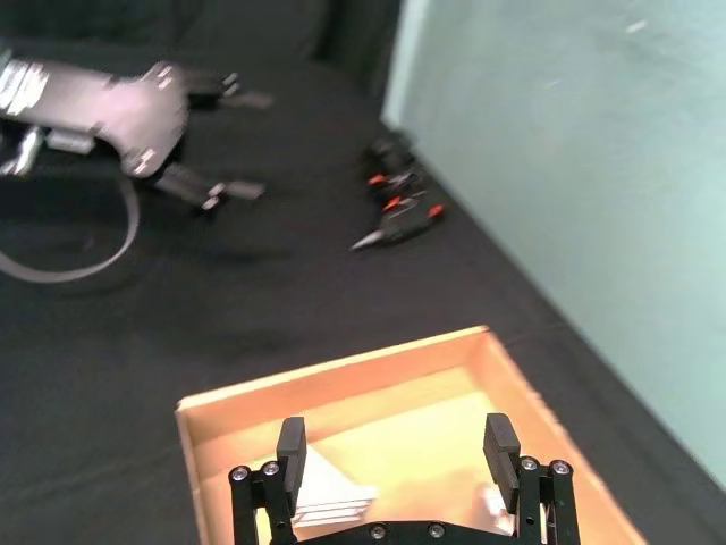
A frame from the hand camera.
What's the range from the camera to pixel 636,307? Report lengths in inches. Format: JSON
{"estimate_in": 25}
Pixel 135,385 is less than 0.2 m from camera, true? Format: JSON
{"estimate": false}
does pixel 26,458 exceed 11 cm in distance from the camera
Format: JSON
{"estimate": true}
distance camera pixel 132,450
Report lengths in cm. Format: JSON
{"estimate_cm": 24}
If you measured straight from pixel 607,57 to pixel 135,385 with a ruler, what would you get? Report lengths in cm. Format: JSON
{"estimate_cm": 69}
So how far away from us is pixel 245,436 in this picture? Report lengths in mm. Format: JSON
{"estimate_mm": 259}
